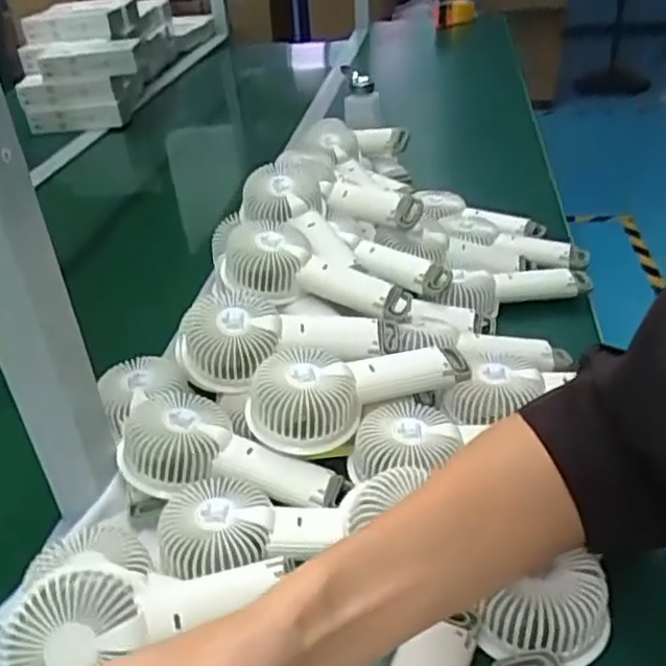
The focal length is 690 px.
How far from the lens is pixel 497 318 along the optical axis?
71.4 centimetres

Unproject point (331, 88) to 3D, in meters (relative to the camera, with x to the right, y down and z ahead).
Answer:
(-0.004, -0.486, 1.391)

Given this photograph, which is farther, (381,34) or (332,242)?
(381,34)

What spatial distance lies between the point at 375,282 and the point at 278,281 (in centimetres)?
9.0

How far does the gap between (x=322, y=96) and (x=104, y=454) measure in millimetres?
1053

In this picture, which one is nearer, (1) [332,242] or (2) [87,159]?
(1) [332,242]

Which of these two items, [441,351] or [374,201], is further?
[374,201]

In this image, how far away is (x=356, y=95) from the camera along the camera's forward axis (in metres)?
1.13

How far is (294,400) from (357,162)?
53.6 centimetres

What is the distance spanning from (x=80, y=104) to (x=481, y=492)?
126.7 centimetres

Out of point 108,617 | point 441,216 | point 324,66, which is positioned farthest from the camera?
point 324,66

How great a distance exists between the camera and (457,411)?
577 mm

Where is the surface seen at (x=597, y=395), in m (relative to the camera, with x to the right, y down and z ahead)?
(0.142, 0.033, 0.373)

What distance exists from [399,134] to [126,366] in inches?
21.94

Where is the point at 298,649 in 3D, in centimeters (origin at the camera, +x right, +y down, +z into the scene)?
(-1.4, 12.8, 27.5)

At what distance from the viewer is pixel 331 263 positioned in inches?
25.87

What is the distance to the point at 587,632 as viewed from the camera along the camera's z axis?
1.296 ft

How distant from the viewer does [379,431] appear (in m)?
0.53

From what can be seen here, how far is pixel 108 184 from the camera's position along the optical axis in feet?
4.44

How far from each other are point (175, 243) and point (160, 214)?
8.6 centimetres

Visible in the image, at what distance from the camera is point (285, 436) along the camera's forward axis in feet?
1.71

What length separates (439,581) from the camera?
332 mm

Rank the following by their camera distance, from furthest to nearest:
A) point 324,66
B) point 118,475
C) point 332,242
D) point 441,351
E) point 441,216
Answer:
1. point 324,66
2. point 441,216
3. point 332,242
4. point 441,351
5. point 118,475
